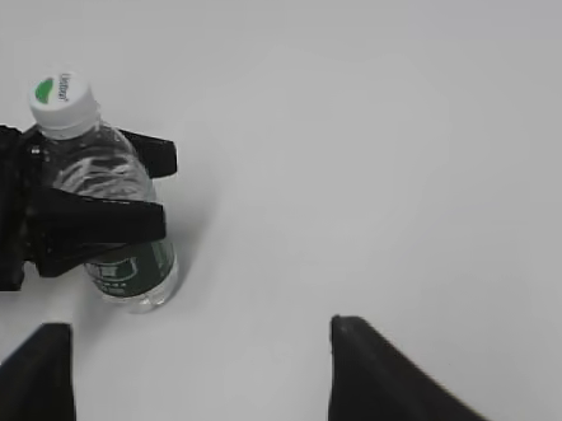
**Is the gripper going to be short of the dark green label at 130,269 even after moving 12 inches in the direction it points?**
No.

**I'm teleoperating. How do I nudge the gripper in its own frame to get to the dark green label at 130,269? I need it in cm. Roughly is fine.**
4 centimeters left; 10 centimeters down; 24 centimeters forward.

